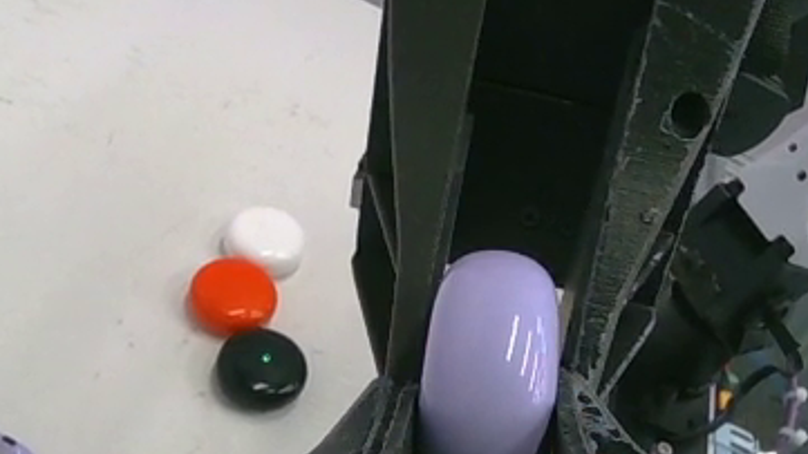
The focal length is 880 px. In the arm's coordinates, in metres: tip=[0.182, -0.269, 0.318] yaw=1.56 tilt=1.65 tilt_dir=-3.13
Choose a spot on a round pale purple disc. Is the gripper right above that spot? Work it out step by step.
Round pale purple disc: pixel (491, 354)
Going straight down, the gripper lands at: (485, 396)
Error right in the picture ≈ -0.007 m
Error up in the picture ≈ -0.011 m (measured in the arm's xy plane; from this camera angle, the point appears above the landing spot)
Picture right, in the arm's axes = (cos(yaw), sin(yaw)) = (cos(1.56), sin(1.56)) = (0.011, 1.000)
Picture up, in the arm's axes = (-sin(yaw), cos(yaw)) = (-1.000, 0.011)
Move = error right · picture right + error up · picture up = -0.007 · (0.011, 1.000) + (-0.011) · (-1.000, 0.011) = (0.011, -0.007) m
New position = tip + move = (0.182, -0.269) + (0.011, -0.007) = (0.193, -0.276) m
Length of the move = √(0.011² + (-0.007)²) = 0.013 m
Lined up (within 0.02 m)? 0.013 < 0.02, so yes
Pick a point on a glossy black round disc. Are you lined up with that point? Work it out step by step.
Glossy black round disc: pixel (262, 370)
Going straight down, the gripper lands at: (485, 396)
Error right in the picture ≈ -0.030 m
Error up in the picture ≈ 0.204 m
Picture right, in the arm's axes = (cos(yaw), sin(yaw)) = (cos(1.56), sin(1.56)) = (0.011, 1.000)
Picture up, in the arm's axes = (-sin(yaw), cos(yaw)) = (-1.000, 0.011)
Move = error right · picture right + error up · picture up = -0.030 · (0.011, 1.000) + 0.204 · (-1.000, 0.011) = (-0.204, -0.028) m
New position = tip + move = (0.182, -0.269) + (-0.204, -0.028) = (-0.022, -0.297) m
Length of the move = √((-0.204)² + (-0.028)²) = 0.206 m
Lined up (within 0.02 m)? 0.206 ≥ 0.02, so no
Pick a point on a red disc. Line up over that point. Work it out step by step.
Red disc: pixel (231, 291)
Going straight down, the gripper lands at: (485, 396)
Error right in the picture ≈ -0.057 m
Error up in the picture ≈ 0.250 m
Picture right, in the arm's axes = (cos(yaw), sin(yaw)) = (cos(1.56), sin(1.56)) = (0.011, 1.000)
Picture up, in the arm's axes = (-sin(yaw), cos(yaw)) = (-1.000, 0.011)
Move = error right · picture right + error up · picture up = -0.057 · (0.011, 1.000) + 0.250 · (-1.000, 0.011) = (-0.251, -0.054) m
New position = tip + move = (0.182, -0.269) + (-0.251, -0.054) = (-0.069, -0.323) m
Length of the move = √((-0.251)² + (-0.054)²) = 0.257 m
Lined up before the move (within 0.02 m)? 0.257 ≥ 0.02, so no
